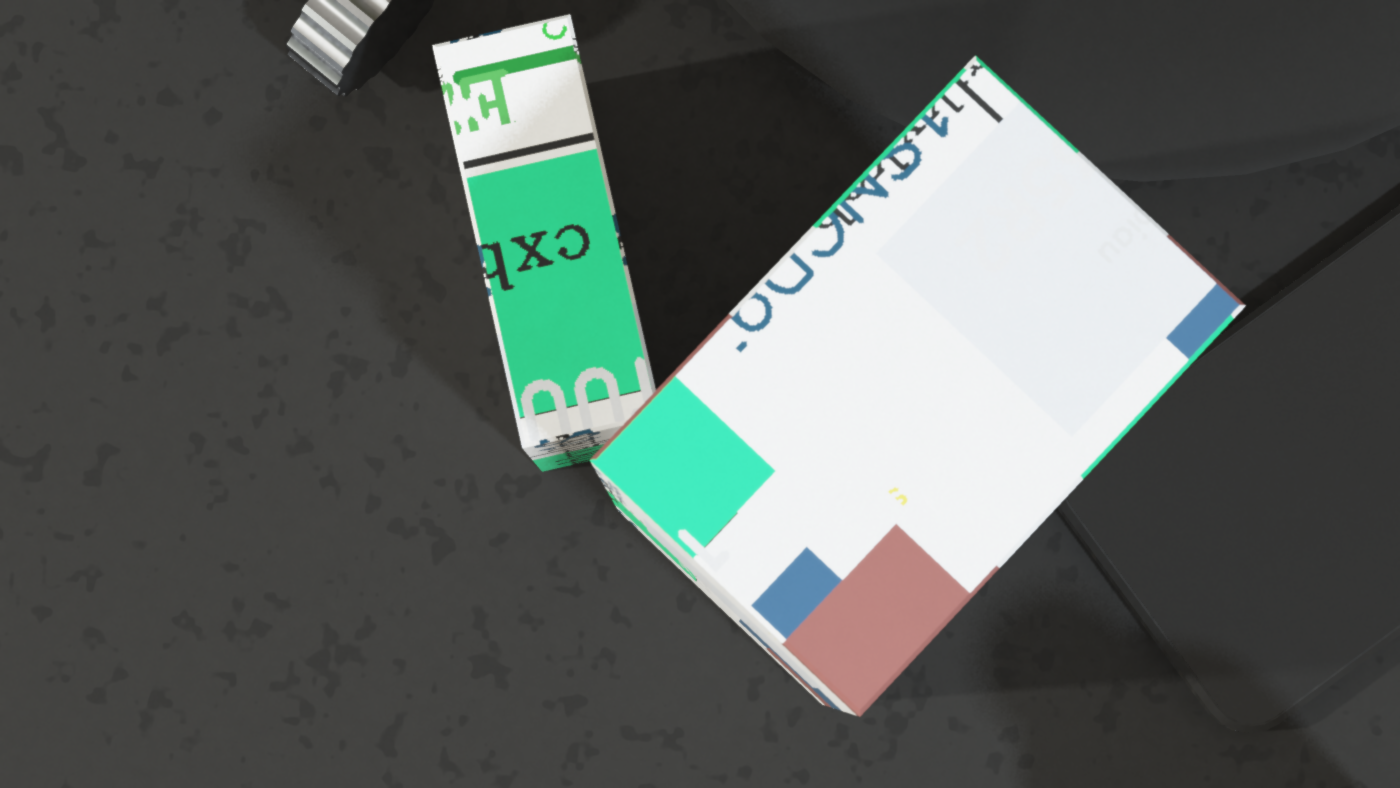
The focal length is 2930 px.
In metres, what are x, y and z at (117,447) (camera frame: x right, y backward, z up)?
(-0.130, -0.654, -0.012)

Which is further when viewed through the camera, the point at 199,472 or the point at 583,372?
the point at 199,472

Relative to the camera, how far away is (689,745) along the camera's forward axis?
2.123 ft

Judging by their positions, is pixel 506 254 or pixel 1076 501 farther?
pixel 1076 501

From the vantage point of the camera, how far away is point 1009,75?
647mm

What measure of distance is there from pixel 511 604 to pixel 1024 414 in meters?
0.191

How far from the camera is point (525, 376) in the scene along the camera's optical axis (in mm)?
583

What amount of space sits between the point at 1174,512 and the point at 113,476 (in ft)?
0.772

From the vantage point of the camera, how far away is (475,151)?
58.7 cm

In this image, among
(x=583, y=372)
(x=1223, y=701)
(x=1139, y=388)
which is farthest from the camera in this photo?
(x=1223, y=701)

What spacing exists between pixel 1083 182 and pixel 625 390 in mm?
124

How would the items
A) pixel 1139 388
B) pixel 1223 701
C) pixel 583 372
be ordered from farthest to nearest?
pixel 1223 701, pixel 583 372, pixel 1139 388

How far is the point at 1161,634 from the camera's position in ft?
2.104

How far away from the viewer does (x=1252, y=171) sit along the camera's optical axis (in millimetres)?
640

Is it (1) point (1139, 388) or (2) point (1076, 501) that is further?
(2) point (1076, 501)

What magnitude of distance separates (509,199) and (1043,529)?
14.9cm

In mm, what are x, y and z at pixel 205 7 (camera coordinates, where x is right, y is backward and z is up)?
(-112, -663, 87)

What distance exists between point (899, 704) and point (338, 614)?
0.126 m

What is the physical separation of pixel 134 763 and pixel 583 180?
171 mm

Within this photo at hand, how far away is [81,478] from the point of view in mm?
653

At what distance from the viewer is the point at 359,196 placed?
25.94 inches

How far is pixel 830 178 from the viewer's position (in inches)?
25.94

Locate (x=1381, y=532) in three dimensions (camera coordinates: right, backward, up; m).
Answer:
(0.150, -0.643, -0.030)
